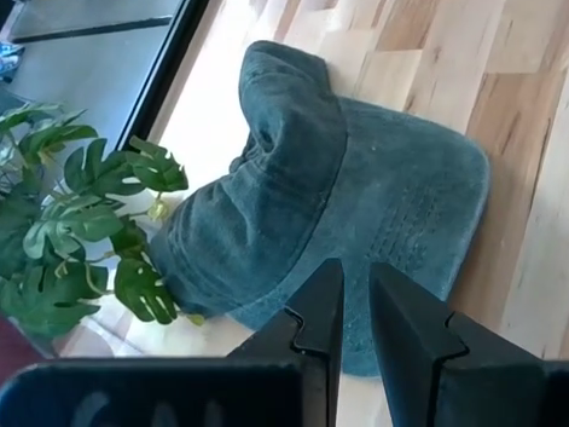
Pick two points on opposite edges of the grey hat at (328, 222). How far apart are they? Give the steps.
True span ≈ 14.1 cm
Endpoints: (230, 173), (452, 284)
Span in pixels = √((452 - 230)² + (284 - 173)²) = 248 px
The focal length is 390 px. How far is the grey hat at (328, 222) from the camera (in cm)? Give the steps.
Depth = focal length × true span / span in pixels = 390 × 14.1 / 248 = 22.2 cm
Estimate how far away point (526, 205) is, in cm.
20.9
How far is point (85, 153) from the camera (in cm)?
29.7
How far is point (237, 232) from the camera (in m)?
0.232
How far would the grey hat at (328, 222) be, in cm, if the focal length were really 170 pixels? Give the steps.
Depth = focal length × true span / span in pixels = 170 × 14.1 / 248 = 9.7 cm
